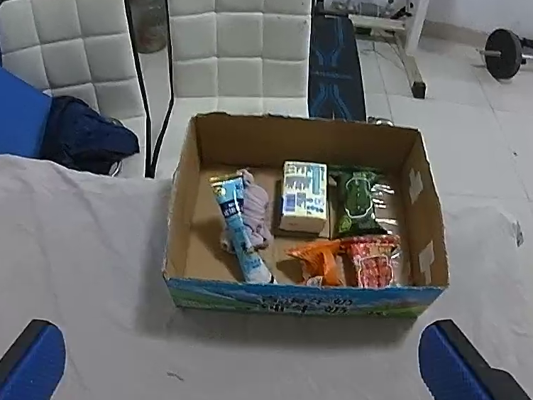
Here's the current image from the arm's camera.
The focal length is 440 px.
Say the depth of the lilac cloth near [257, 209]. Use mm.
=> approx. 572 mm
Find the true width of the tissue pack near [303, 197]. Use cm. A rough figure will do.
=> approx. 6 cm
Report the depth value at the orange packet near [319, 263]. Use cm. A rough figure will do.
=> approx. 52 cm
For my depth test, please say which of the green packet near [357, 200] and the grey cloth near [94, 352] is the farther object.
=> the green packet
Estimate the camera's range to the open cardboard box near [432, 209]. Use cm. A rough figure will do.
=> approx. 51 cm
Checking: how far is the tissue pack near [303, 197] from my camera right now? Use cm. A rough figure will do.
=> approx. 58 cm
